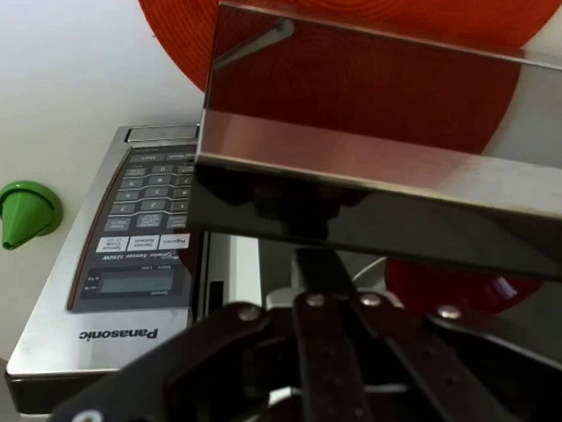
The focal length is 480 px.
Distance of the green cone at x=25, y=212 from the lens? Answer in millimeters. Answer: 475 mm
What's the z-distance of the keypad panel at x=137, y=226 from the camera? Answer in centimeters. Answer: 31.0 cm
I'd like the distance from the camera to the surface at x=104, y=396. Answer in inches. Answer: 3.5 in
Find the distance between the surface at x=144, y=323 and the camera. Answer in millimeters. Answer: 239 mm
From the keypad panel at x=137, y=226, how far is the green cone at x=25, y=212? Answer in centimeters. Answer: 23.7 cm
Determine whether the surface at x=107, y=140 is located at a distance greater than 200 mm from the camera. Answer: yes
